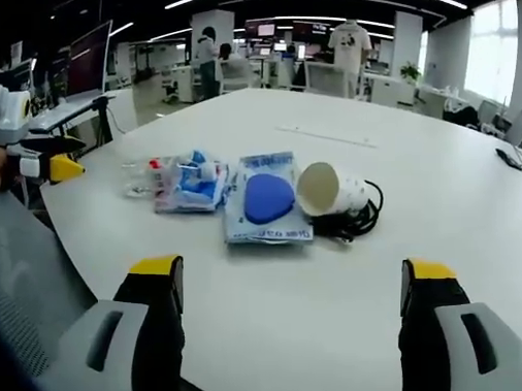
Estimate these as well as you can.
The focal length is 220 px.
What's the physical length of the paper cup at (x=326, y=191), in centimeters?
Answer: 9.2 centimeters
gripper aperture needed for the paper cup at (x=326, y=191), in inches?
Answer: 2.4 inches
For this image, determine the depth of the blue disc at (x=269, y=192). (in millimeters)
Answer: 327 millimeters
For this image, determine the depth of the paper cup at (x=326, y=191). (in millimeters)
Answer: 256 millimeters
